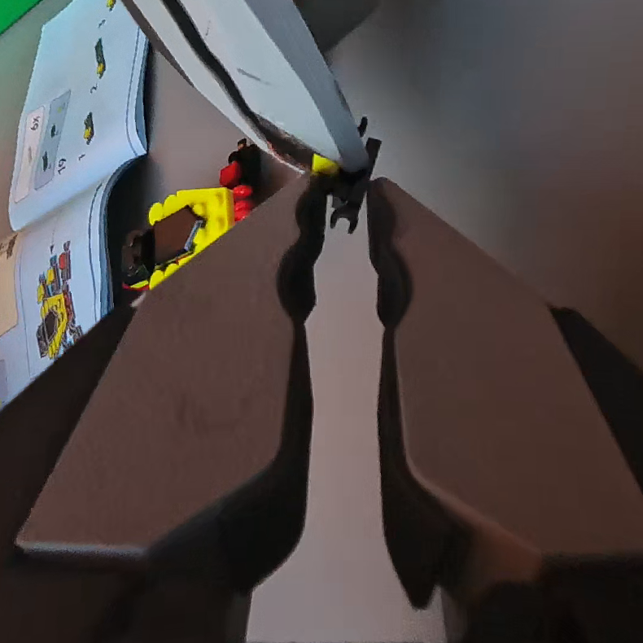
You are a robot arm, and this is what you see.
[request] How much extra distance from the camera does the spot at (x=159, y=138) have compared with the spot at (x=99, y=389)? Reply in plain English.
[reply] My estimate is 0.184 metres.
[request] Quick sanity check: the open instruction booklet located at (x=73, y=140) more than 0.4 metres out from the camera? True or false?
[reply] false
[request] If you measured from the camera, how much farther would the spot at (x=124, y=2) be than the spot at (x=620, y=407)? Reply in plain English.
[reply] About 0.117 metres.
[request] Length of the straight line joining the open instruction booklet located at (x=73, y=140) and the spot at (x=99, y=389)? Reply in plain English.
[reply] About 0.256 metres.
[request] Camera-to-spot at (x=272, y=295) range? Reply in plain English.
[reply] I'd estimate 0.097 metres.
